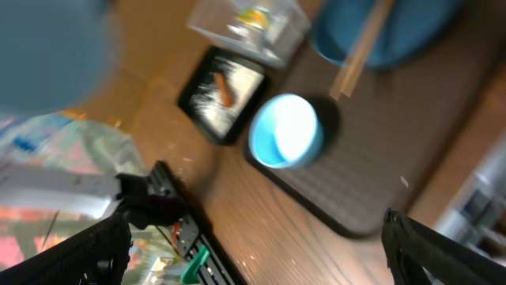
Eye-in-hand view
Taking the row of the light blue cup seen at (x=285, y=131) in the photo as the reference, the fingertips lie below it.
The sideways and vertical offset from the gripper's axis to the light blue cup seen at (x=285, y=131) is 5.9 cm to the right and 10.0 cm down.
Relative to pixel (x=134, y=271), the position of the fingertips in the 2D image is higher.
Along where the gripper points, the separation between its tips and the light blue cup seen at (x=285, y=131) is 34.7 cm.
